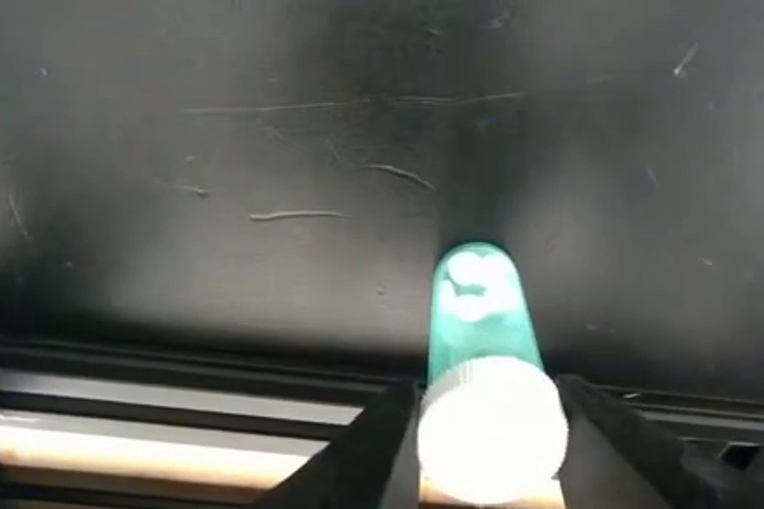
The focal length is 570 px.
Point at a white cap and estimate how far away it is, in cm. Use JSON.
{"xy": [494, 420], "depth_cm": 8.8}
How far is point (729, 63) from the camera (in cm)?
12.1
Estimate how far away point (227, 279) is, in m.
0.149
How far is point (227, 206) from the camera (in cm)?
14.0
